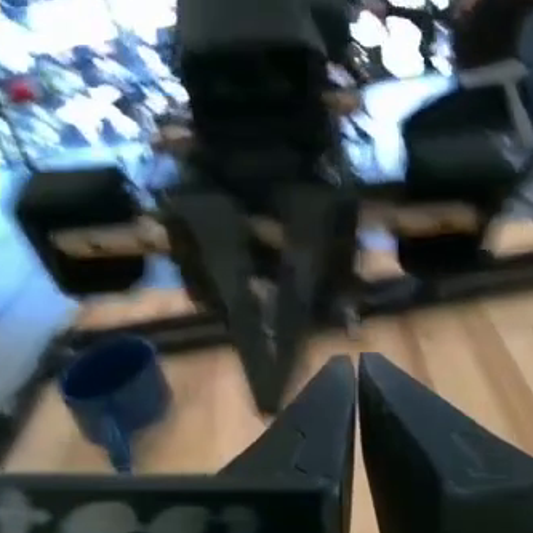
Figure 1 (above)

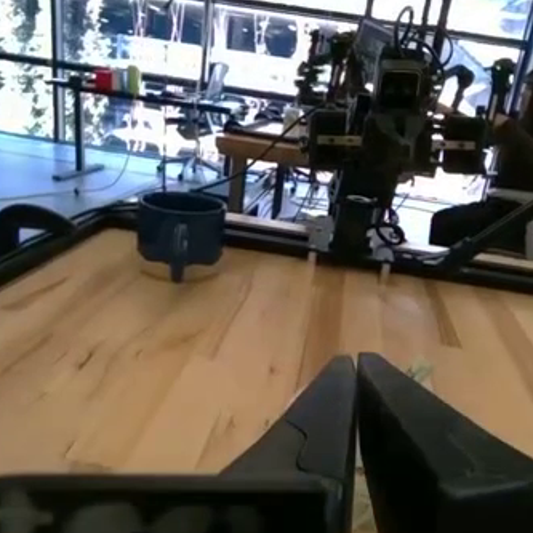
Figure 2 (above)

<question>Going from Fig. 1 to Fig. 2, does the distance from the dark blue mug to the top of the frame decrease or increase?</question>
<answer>decrease</answer>
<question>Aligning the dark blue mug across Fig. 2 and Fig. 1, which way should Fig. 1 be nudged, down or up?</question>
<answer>up</answer>
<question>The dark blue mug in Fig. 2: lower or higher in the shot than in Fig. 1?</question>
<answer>higher</answer>
